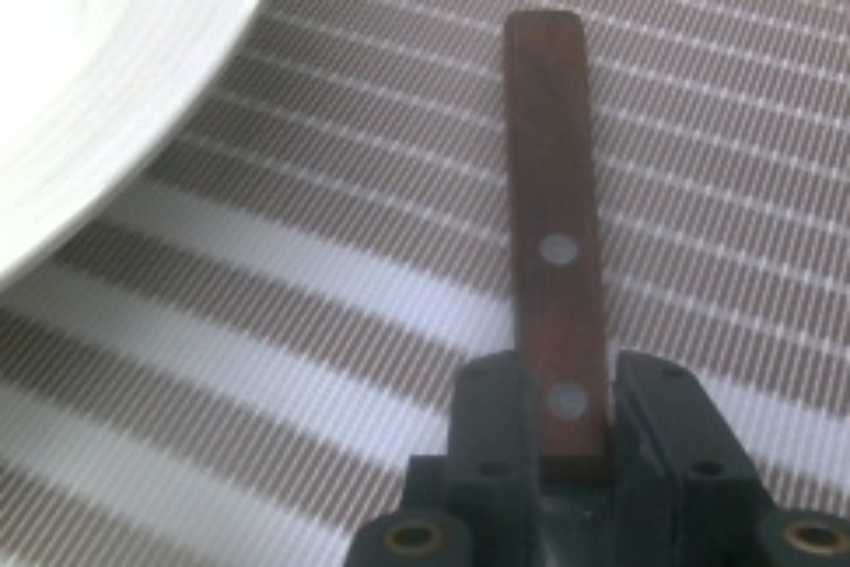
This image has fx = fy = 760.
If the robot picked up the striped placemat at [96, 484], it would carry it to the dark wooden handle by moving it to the right in the frame.
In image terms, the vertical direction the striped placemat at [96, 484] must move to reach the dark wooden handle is up.
